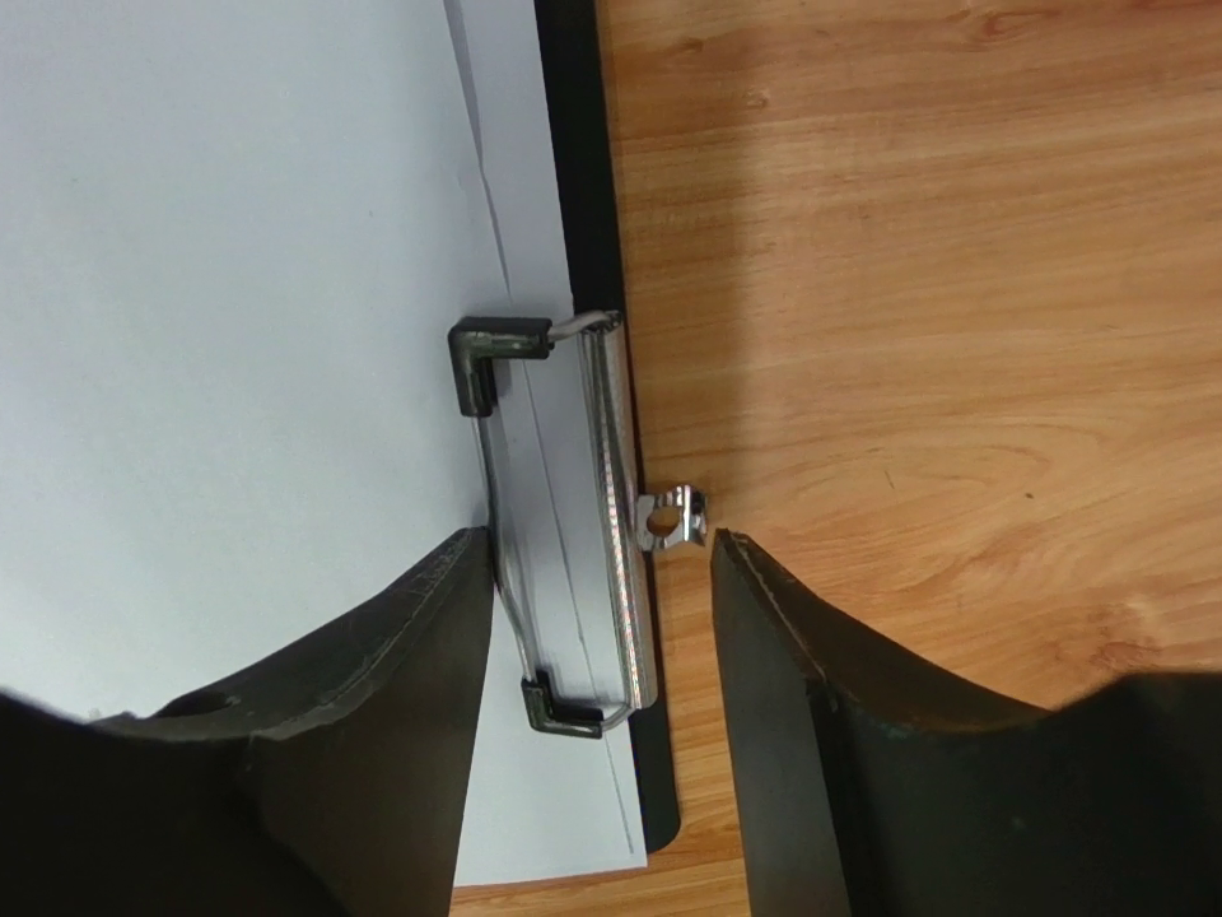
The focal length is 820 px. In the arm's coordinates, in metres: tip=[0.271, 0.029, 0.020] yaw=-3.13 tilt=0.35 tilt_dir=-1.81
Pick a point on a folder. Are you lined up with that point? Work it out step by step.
Folder: at (568, 191)
Going straight down, the gripper lands at: (598, 543)
Offset right in the image ≈ -0.002 m
Offset up in the image ≈ 0.063 m
Image right, in the arm's axes = (cos(yaw), sin(yaw)) = (cos(-3.13), sin(-3.13)) = (-1.000, -0.012)
Image up, in the arm's axes = (-sin(yaw), cos(yaw)) = (0.012, -1.000)
Move = offset right × image right + offset up × image up = -0.002 × (-1.000, -0.012) + 0.063 × (0.012, -1.000) = (0.003, -0.063) m
New position = tip + move = (0.271, 0.029) + (0.003, -0.063) = (0.274, -0.034) m
Distance to move = √(0.003² + (-0.063)²) = 0.063 m
Lined up (within 0.02 m)? 0.063 ≥ 0.02, so no
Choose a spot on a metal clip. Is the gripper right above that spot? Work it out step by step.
Metal clip: at (625, 478)
Going straight down, the gripper lands at: (598, 543)
Offset right in the image ≈ 0.005 m
Offset up in the image ≈ 0.014 m
Image right, in the arm's axes = (cos(yaw), sin(yaw)) = (cos(-3.13), sin(-3.13)) = (-1.000, -0.012)
Image up, in the arm's axes = (-sin(yaw), cos(yaw)) = (0.012, -1.000)
Move = offset right × image right + offset up × image up = 0.005 × (-1.000, -0.012) + 0.014 × (0.012, -1.000) = (-0.005, -0.014) m
New position = tip + move = (0.271, 0.029) + (-0.005, -0.014) = (0.266, 0.015) m
Distance to move = √((-0.005)² + (-0.014)²) = 0.015 m
Lined up (within 0.02 m)? 0.015 < 0.02, so yes
